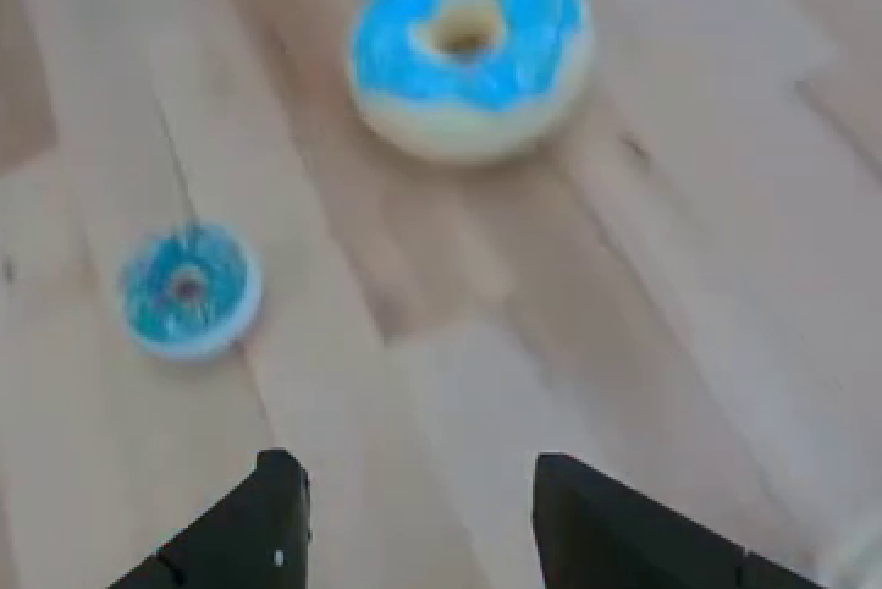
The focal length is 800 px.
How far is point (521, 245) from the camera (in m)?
0.257
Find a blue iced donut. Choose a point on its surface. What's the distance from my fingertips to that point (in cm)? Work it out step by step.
Where the fingertips would meet: at (424, 487), depth ≈ 10.9 cm
Blue iced donut: at (472, 50), depth ≈ 27.3 cm
Forward = object depth − fingertip depth = 27.3 − 10.9 = 16.4 cm
Right of the fingertips ≈ 3.3 cm
Down from the fingertips ≈ -12.2 cm
Distance = √(forward² + right² + down²) = √(16.4² + 3.3² + (-12.2)²) = 20.7 cm
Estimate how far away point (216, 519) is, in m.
0.084
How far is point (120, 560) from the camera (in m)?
0.247
